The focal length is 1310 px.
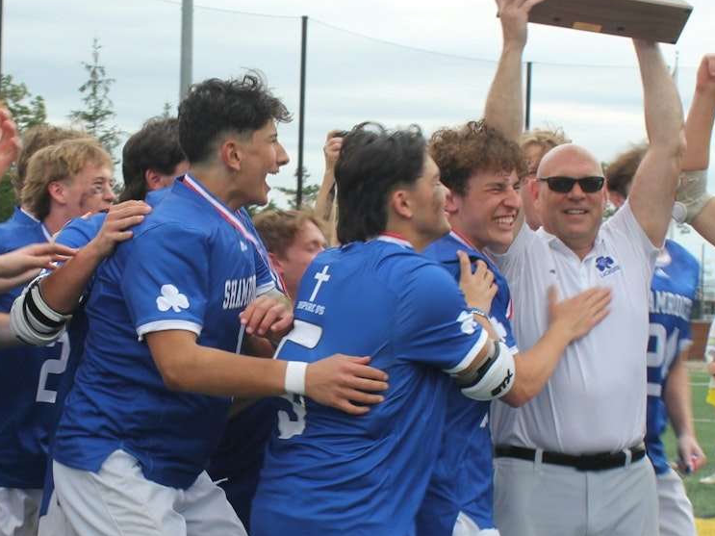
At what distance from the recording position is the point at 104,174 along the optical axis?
18.8 ft

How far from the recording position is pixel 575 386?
4475 mm

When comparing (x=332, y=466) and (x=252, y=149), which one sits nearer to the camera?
(x=332, y=466)

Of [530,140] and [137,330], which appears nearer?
[137,330]

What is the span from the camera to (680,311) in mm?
5827

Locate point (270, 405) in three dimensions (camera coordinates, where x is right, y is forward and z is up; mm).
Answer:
(-314, 4730, -498)

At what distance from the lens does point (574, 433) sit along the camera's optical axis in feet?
14.7

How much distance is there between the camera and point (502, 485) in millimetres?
4574

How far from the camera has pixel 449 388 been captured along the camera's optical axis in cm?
396

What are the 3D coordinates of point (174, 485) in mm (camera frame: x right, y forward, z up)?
(-578, 4111, -688)

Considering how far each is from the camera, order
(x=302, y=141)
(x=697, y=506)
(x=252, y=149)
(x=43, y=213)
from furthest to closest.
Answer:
(x=302, y=141)
(x=697, y=506)
(x=43, y=213)
(x=252, y=149)

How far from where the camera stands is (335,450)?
11.9 ft

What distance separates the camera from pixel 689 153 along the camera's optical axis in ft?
16.6

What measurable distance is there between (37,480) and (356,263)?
7.28ft

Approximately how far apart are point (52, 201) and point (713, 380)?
11661 millimetres

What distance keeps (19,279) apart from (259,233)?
1491 mm

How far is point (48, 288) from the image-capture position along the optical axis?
14.0ft

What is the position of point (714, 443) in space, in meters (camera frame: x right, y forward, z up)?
(5.04, 19.01, -2.49)

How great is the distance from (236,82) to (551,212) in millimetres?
1211

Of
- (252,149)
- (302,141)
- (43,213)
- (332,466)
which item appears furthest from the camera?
(302,141)

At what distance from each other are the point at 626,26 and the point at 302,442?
80.1 inches

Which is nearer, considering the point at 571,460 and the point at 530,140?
the point at 571,460

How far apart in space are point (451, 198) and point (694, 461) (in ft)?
6.92
